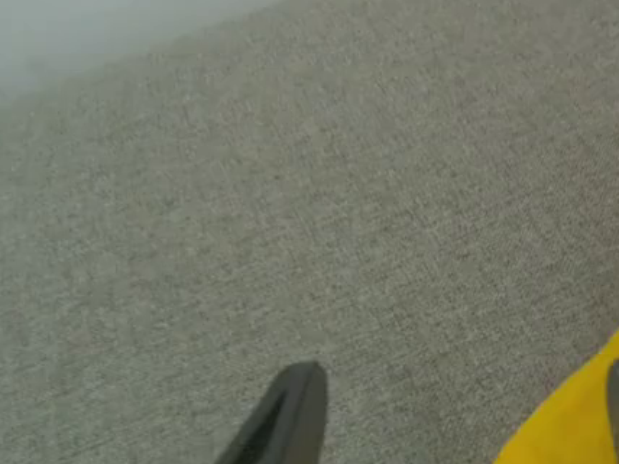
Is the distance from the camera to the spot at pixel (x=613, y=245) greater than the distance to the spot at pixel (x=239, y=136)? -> No.
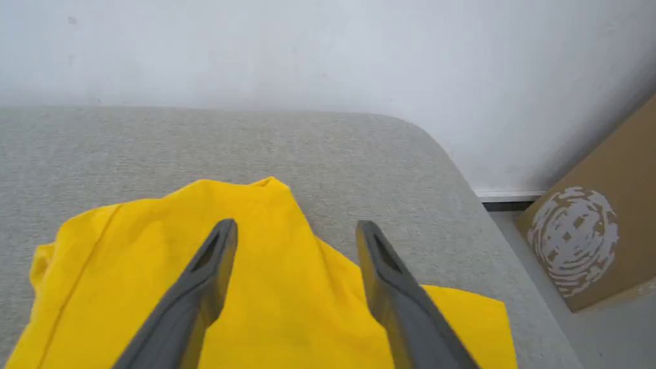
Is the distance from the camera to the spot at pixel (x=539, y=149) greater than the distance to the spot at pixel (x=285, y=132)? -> Yes.
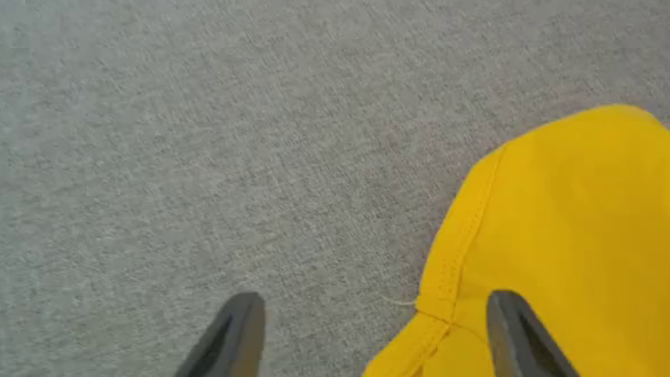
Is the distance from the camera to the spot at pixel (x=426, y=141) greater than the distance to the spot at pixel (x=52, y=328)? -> Yes.
